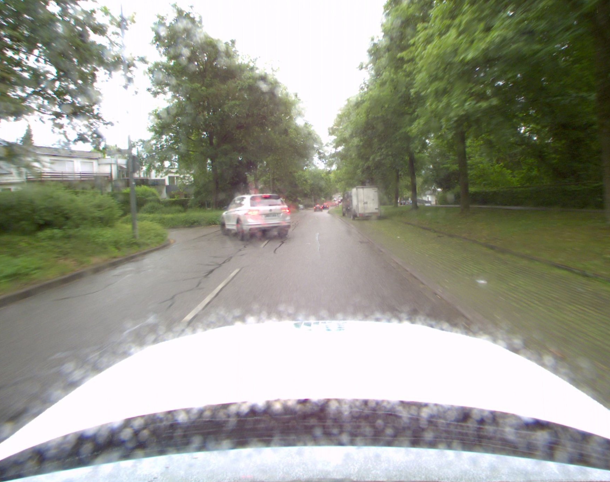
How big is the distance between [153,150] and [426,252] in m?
23.6

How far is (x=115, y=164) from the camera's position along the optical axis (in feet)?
134

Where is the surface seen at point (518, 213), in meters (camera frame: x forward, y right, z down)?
(12.22, 7.88, -1.03)

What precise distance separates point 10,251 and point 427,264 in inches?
352

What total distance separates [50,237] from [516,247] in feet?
38.1

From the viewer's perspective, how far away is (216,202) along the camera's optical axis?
28.2 m

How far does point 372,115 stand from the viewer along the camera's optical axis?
12256mm

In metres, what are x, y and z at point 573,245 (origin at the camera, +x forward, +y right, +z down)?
(7.06, 5.68, 0.08)

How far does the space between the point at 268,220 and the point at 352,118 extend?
5532 mm

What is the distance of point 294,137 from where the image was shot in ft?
95.6

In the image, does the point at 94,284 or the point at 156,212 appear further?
the point at 156,212

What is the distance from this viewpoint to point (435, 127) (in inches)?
353

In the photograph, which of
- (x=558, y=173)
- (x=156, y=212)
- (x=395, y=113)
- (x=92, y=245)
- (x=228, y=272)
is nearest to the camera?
(x=228, y=272)

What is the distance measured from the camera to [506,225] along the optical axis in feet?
34.0

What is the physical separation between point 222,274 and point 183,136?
23039 mm

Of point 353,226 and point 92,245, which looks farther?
point 353,226

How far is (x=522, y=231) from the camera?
9143 millimetres

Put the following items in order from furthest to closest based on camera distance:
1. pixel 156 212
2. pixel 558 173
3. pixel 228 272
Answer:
pixel 156 212 > pixel 558 173 > pixel 228 272

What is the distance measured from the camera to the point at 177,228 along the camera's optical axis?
22246 mm

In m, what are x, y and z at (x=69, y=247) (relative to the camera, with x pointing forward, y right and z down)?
(8.99, -6.02, 0.13)

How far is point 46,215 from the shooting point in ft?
31.6

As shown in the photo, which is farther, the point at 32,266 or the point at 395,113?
the point at 395,113

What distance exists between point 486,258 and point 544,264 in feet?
3.80
